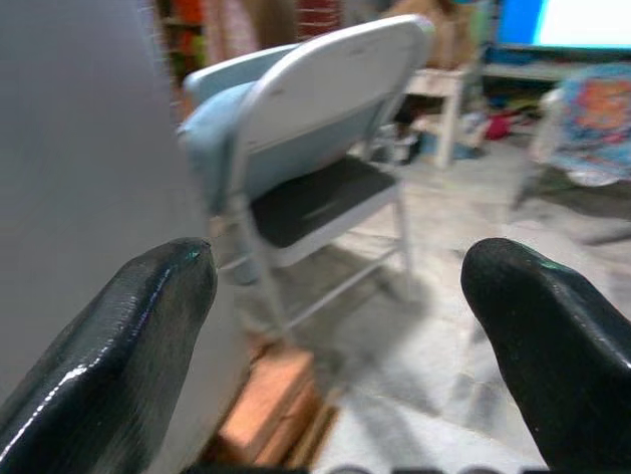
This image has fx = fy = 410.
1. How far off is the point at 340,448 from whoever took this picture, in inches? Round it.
33 in
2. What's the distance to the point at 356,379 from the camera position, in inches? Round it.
37 in
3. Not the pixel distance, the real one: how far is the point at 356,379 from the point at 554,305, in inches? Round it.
36 in
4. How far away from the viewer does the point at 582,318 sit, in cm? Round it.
7 cm
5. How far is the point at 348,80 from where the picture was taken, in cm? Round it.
67 cm
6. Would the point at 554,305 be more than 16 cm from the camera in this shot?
no
